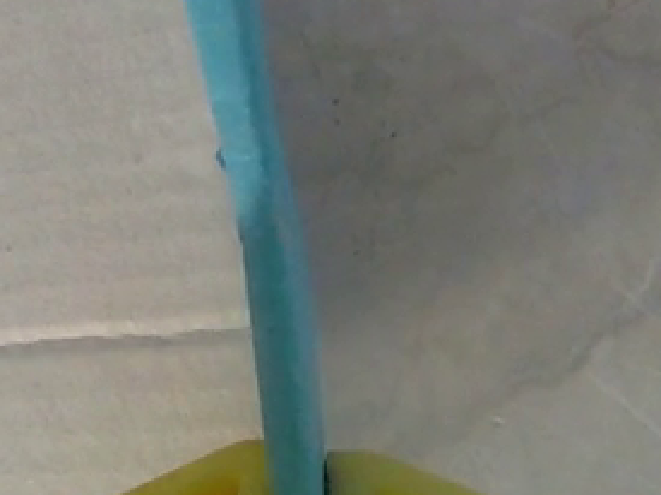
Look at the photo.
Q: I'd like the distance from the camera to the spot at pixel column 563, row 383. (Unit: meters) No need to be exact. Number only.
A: 0.13
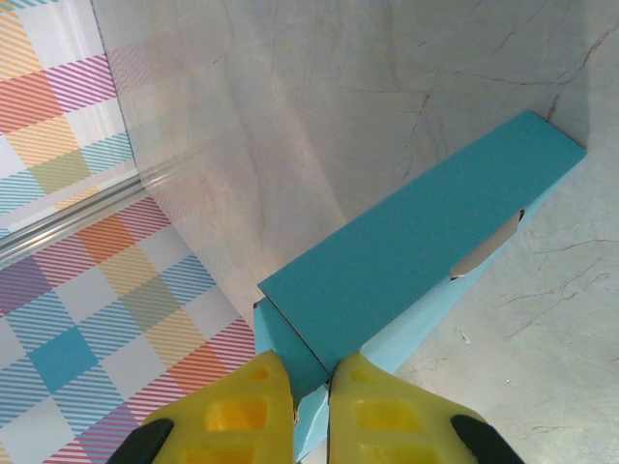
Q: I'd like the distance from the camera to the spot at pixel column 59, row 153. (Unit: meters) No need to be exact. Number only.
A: 0.66
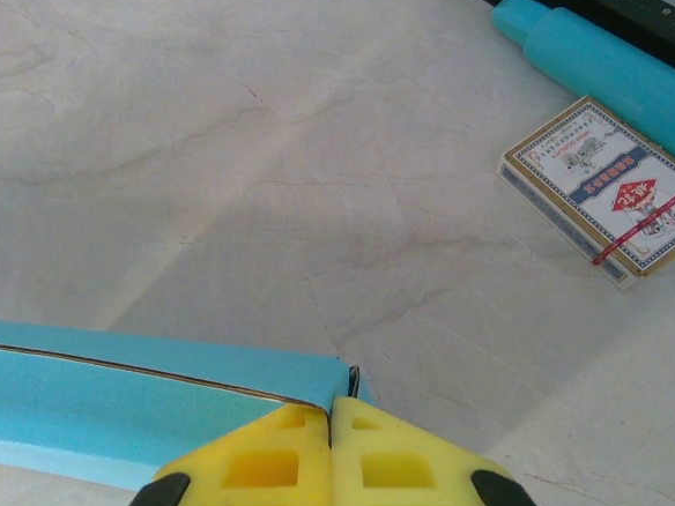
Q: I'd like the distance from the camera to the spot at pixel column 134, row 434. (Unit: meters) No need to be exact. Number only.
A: 0.09
